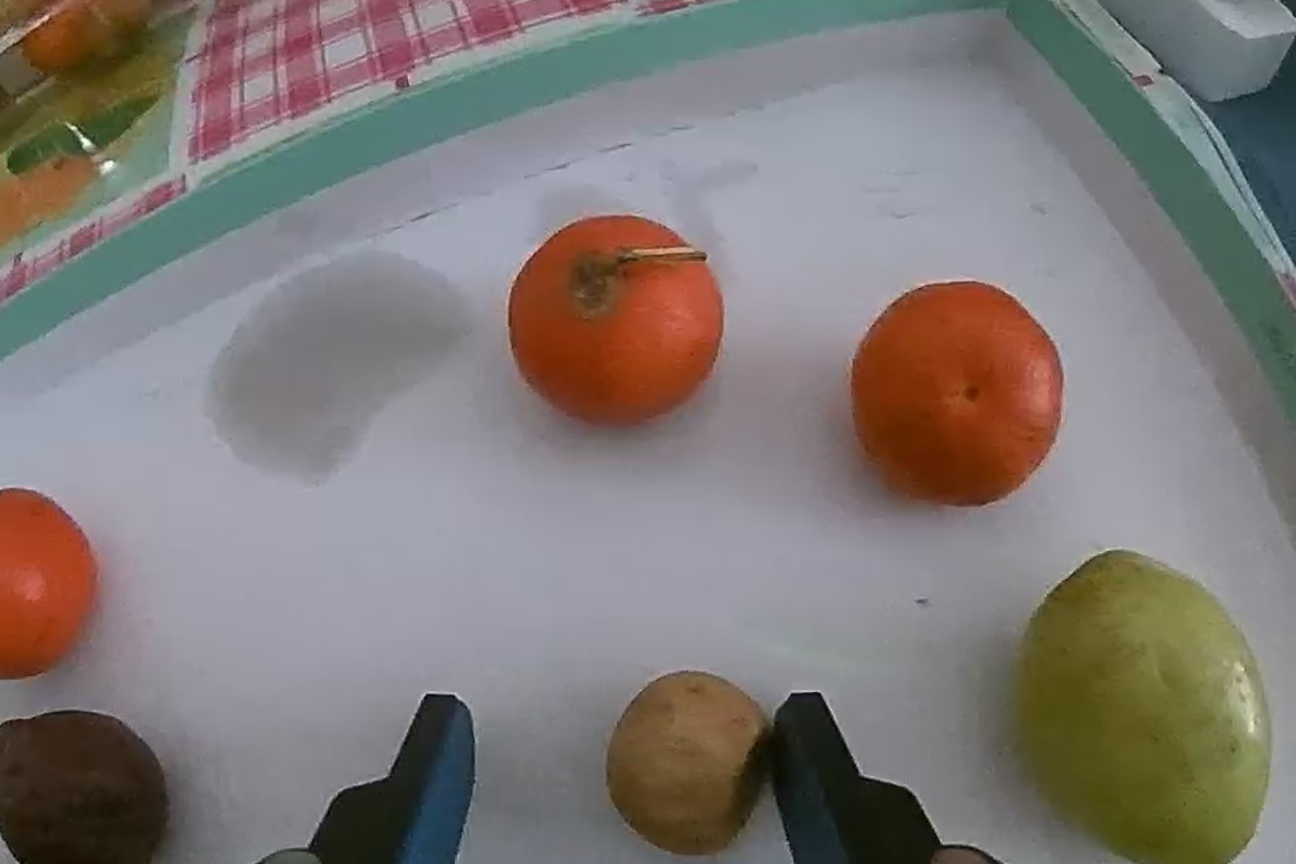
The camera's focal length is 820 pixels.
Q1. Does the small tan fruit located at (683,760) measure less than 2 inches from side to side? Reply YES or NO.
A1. YES

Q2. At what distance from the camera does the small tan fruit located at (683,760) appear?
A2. 4.2 inches

